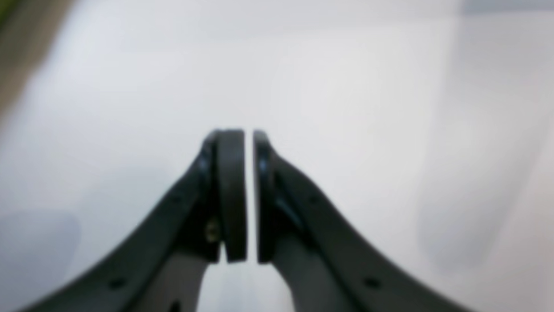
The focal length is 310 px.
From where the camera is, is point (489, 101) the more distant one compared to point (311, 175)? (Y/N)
Y
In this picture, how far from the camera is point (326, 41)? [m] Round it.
I'd estimate 0.21 m.
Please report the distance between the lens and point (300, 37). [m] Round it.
It's roughly 0.21 m from the lens.
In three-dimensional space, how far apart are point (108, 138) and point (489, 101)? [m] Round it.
Straight line: 0.25 m.
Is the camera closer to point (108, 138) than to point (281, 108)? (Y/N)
Y
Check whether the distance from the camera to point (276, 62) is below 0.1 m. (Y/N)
N
